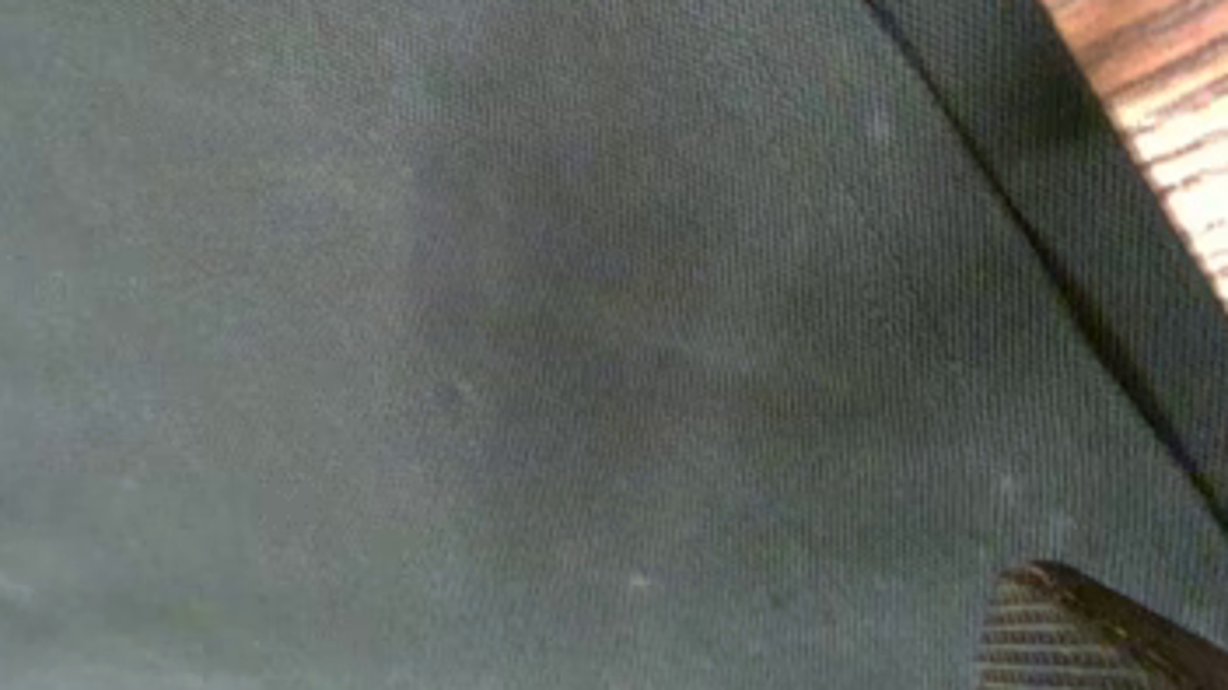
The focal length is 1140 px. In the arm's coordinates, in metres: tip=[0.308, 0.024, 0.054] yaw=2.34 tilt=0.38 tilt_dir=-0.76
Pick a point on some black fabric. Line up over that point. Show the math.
Black fabric: pixel (239, 124)
Spot straight below the gripper: (658, 274)
Error right in the image ~ -0.063 m
Error up in the image ~ 0.011 m
Image right, in the arm's axes = (cos(yaw), sin(yaw)) = (cos(2.34), sin(2.34)) = (-0.696, 0.718)
Image up, in the arm's axes = (-sin(yaw), cos(yaw)) = (-0.718, -0.696)
Move = error right * image right + error up * image up = -0.063 * (-0.696, 0.718) + 0.011 * (-0.718, -0.696) = (0.036, -0.053) m
Goal = tip + move = (0.308, 0.024) + (0.036, -0.053) = (0.344, -0.029) m
Length of the move = sqrt(0.036**2 + (-0.053)**2) = 0.064 m
Already lined up (within 0.02 m)? 0.064 >= 0.02, so no
